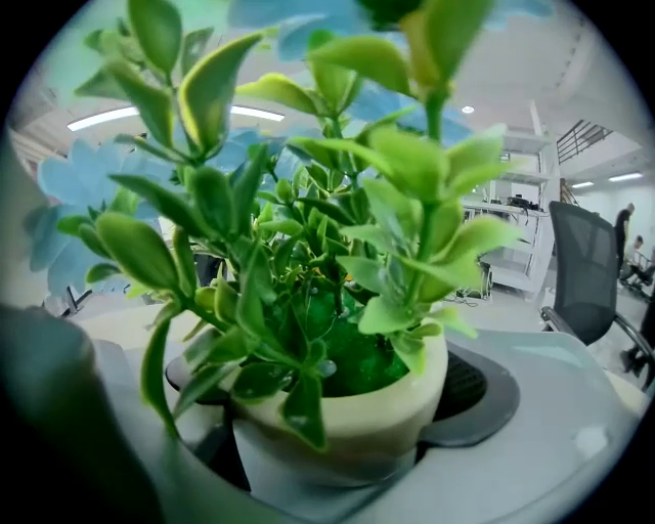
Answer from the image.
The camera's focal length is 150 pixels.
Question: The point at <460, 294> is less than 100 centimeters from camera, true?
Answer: No.

